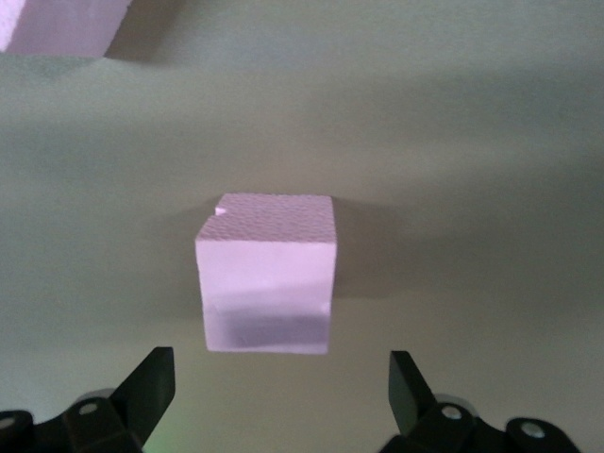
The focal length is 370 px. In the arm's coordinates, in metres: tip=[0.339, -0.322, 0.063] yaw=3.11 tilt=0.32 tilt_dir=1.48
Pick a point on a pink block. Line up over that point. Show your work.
Pink block: at (44, 27)
Spot straight below the gripper: (283, 355)
Offset right in the image ≈ -0.078 m
Offset up in the image ≈ 0.139 m
Image right, in the arm's axes = (cos(yaw), sin(yaw)) = (cos(3.11), sin(3.11)) = (-1.000, 0.032)
Image up, in the arm's axes = (-sin(yaw), cos(yaw)) = (-0.032, -1.000)
Move = offset right × image right + offset up × image up = -0.078 × (-1.000, 0.032) + 0.139 × (-0.032, -1.000) = (0.074, -0.141) m
Target = tip + move = (0.339, -0.322) + (0.074, -0.141) = (0.413, -0.463) m
Distance to move = √(0.074² + (-0.141)²) = 0.159 m
Lined up before moving (within 0.02 m)? 0.159 ≥ 0.02, so no
